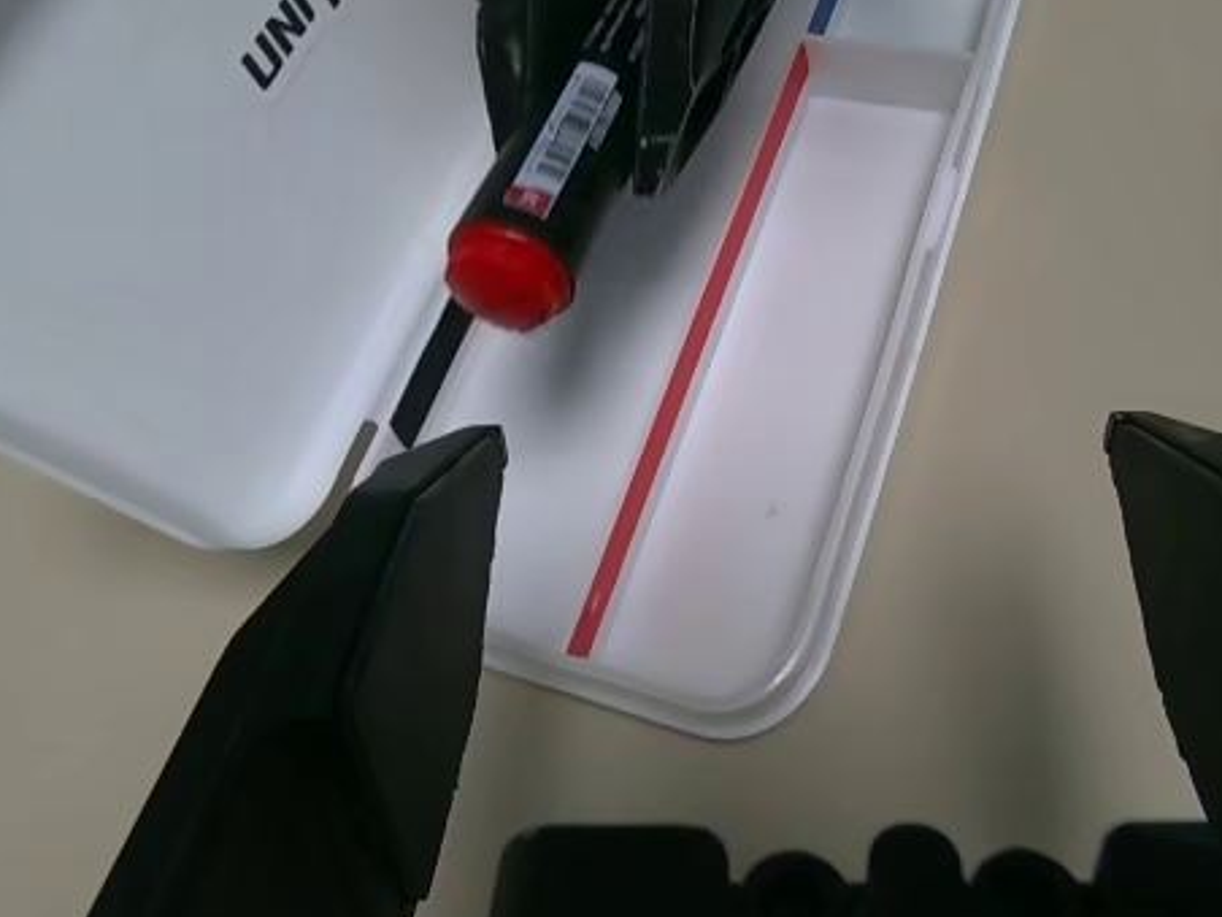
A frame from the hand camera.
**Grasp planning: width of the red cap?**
I'd put it at 17 mm.

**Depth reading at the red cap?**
Roughly 143 mm.

